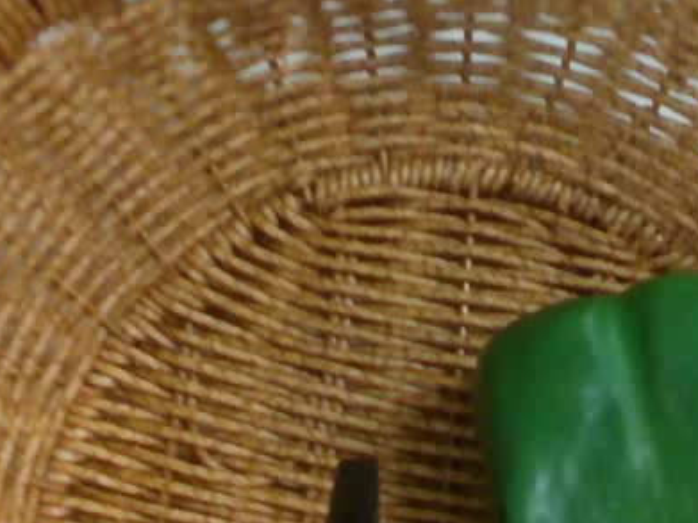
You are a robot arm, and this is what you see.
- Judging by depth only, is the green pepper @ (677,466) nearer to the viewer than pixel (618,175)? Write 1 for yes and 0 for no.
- 1
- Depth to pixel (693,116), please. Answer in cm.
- Estimated at 22.9 cm.
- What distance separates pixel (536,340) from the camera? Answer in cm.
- Pixel (536,340) sits about 18.9 cm away.
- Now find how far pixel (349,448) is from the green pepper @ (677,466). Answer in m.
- About 0.087 m, straight-line.
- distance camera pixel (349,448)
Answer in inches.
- Its depth is about 9.5 in.
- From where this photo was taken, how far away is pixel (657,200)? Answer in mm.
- Maybe 241 mm.
